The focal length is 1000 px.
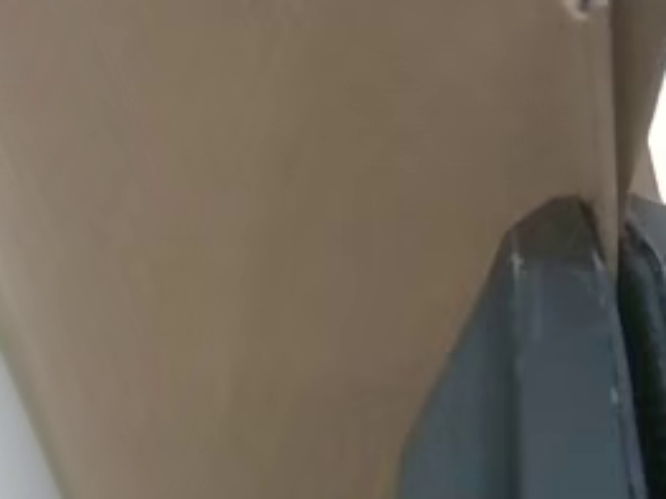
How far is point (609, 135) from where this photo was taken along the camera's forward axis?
79 millimetres

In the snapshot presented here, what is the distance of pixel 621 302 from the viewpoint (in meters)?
0.07

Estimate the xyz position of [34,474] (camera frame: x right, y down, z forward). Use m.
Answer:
(-0.068, 0.052, 0.252)

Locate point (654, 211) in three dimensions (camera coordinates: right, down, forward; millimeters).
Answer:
(26, -3, 78)

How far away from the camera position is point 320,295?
0.12 m

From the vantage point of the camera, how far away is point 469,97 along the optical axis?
0.298ft

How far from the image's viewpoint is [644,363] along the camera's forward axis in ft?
0.22

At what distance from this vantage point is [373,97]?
0.10 meters

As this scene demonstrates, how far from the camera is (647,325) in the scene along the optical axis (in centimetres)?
7.0

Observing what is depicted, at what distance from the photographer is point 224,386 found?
0.14 m

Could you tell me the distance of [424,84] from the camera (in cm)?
9.6

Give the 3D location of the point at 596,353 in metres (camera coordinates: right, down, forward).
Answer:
(0.018, 0.007, 0.066)
